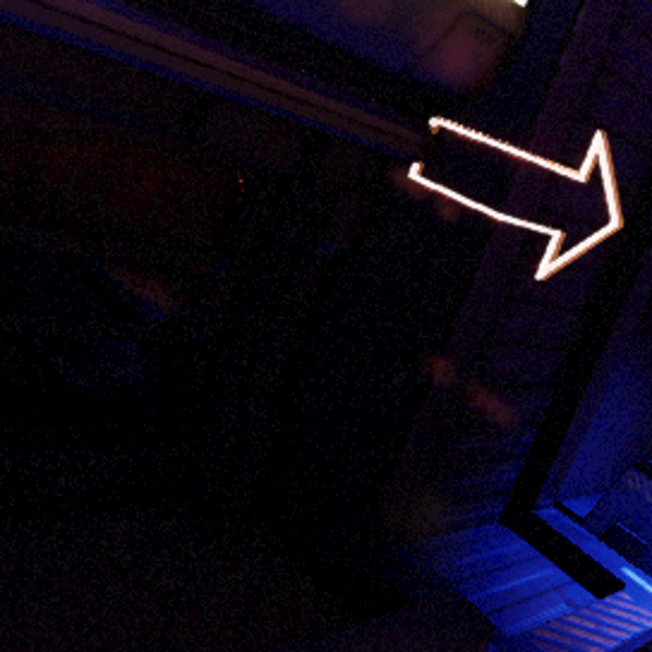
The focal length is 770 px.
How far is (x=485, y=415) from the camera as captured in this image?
606 cm

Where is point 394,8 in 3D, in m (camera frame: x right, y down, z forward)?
(0.40, -1.76, 4.13)

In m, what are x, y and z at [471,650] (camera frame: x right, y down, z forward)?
(0.81, 1.74, 4.17)

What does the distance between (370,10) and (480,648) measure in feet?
11.6

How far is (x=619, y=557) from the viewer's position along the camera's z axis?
653 cm

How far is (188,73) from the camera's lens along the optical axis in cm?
395

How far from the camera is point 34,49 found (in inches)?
167

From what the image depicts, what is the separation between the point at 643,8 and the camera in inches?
198

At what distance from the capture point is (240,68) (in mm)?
4093

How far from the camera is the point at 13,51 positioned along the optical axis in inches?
165

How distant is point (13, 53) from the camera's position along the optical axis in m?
4.21

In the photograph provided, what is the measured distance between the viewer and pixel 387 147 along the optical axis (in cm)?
494

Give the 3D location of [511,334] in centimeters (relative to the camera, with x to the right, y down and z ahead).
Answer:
(147, 6, 579)
